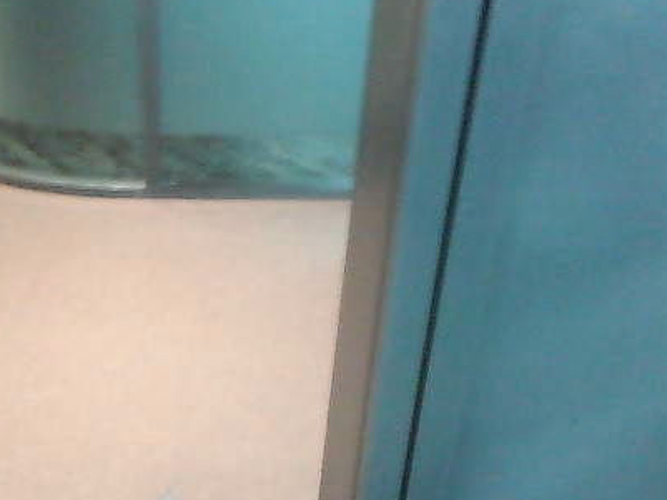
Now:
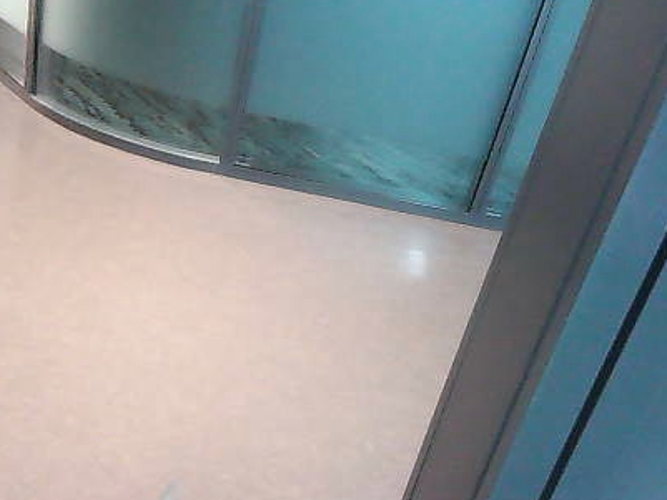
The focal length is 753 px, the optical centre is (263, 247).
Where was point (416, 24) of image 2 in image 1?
[305, 22]
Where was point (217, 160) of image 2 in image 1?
[143, 185]
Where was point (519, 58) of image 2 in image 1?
hidden
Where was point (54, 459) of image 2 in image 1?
out of view
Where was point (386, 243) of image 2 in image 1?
[318, 234]
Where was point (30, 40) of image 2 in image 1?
out of view
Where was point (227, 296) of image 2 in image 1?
[175, 319]
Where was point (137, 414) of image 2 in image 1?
[109, 453]
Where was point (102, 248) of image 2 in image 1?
[46, 297]
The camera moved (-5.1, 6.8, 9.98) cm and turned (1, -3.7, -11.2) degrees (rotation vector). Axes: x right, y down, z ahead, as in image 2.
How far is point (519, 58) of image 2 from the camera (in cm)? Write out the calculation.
Same point in image 1: hidden, so can't triangulate
Depth ~ 266.5 cm
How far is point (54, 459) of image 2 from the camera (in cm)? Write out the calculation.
Same point in image 1: out of view, so can't triangulate
Depth ~ 137.1 cm
